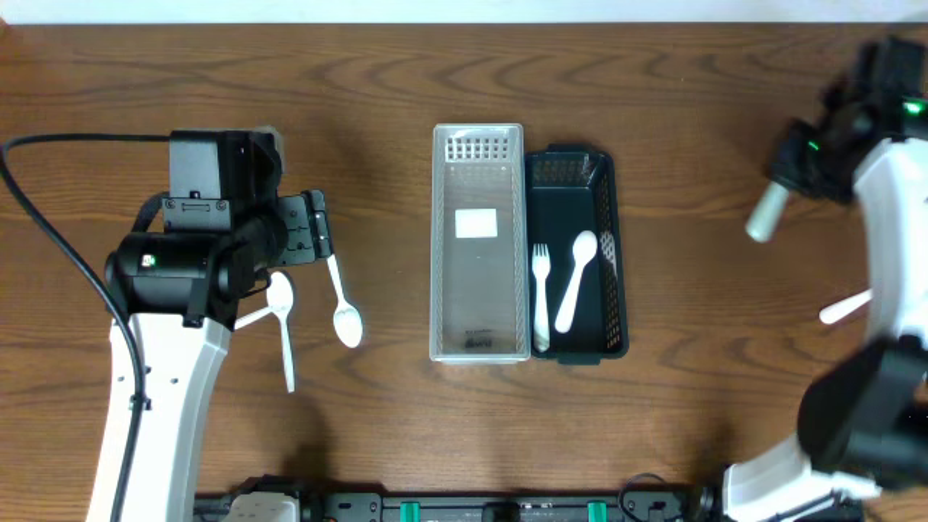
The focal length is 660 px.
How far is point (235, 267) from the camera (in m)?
0.464
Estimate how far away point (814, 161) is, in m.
0.668
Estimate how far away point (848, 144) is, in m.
0.559
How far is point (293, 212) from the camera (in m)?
0.612
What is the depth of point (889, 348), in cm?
42.5
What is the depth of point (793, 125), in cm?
71.4
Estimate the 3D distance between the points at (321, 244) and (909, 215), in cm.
48.9
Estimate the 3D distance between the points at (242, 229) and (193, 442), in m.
0.173
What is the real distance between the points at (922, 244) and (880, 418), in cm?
12.9
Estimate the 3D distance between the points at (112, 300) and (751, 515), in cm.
59.5
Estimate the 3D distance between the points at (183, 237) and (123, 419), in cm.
12.4
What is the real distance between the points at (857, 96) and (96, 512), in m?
0.694
